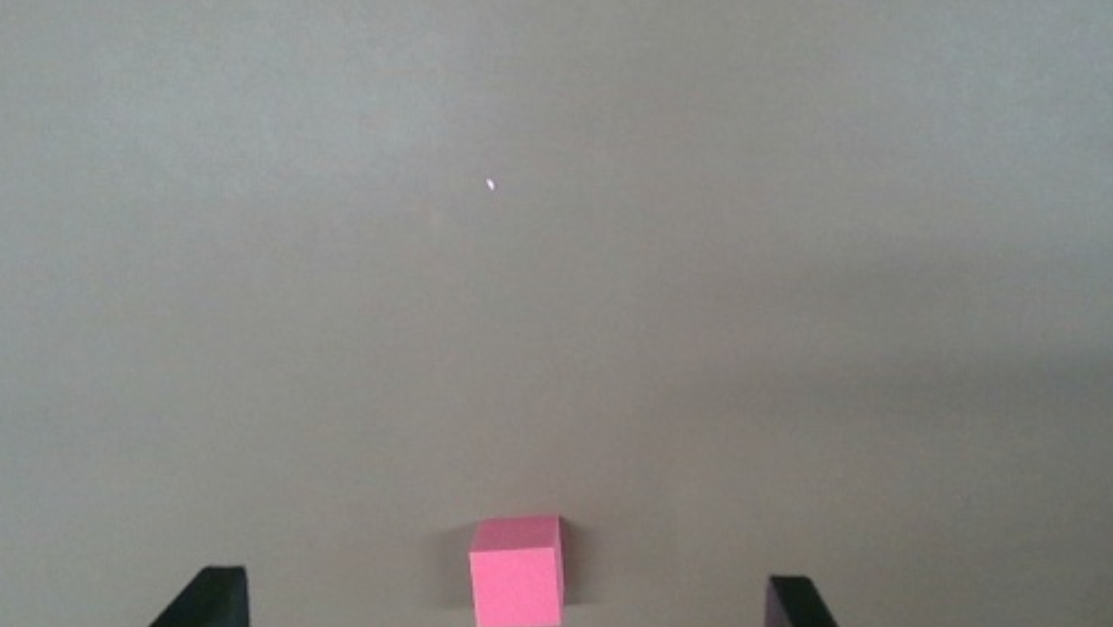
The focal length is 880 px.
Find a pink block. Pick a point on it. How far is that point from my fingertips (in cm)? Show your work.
Where the fingertips would meet: at (508, 619), depth ≈ 16.4 cm
Pink block: at (519, 589), depth ≈ 61.7 cm
Forward = object depth − fingertip depth = 61.7 − 16.4 = 45.3 cm
Right of the fingertips ≈ -2.1 cm
Down from the fingertips ≈ 15.0 cm
Distance = √(forward² + right² + down²) = √(45.3² + (-2.1)² + 15.0²) = 47.8 cm
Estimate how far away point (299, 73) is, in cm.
62.8
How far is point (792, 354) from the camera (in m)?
0.65
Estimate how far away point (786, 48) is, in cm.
61.9
